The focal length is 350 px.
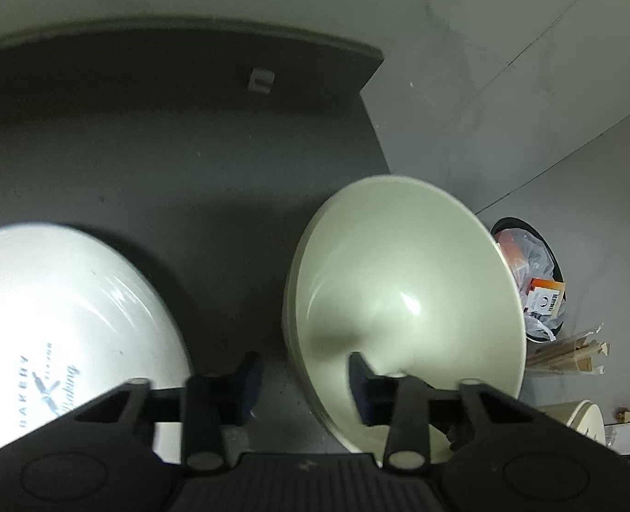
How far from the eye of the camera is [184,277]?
181 millimetres

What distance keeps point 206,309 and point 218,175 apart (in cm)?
8.8

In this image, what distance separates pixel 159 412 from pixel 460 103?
0.427m

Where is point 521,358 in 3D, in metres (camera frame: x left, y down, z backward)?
(-0.117, 0.056, -0.164)

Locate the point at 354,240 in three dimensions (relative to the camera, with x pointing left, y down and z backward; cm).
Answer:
(-2.1, -0.8, -18.0)

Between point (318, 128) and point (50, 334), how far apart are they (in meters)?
0.233

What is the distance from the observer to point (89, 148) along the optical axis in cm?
18.2

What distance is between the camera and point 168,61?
21.3cm

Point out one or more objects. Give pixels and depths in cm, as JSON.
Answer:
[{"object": "small pale tag", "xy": [259, 80], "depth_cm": 24.9}, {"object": "dark counter", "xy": [180, 154], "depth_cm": 20.6}, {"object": "white plate", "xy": [46, 321], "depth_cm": 13.2}, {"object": "pale green bowl", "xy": [406, 302], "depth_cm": 21.4}]

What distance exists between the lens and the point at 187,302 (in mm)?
177

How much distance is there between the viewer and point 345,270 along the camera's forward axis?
0.627ft

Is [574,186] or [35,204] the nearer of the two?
[35,204]

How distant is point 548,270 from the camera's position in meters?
0.497

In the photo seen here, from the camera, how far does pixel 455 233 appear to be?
189mm

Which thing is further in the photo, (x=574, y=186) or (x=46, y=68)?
(x=574, y=186)

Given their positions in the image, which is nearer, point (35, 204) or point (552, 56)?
point (35, 204)

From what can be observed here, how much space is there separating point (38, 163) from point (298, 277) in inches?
7.42

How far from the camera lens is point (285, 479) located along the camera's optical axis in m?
0.051
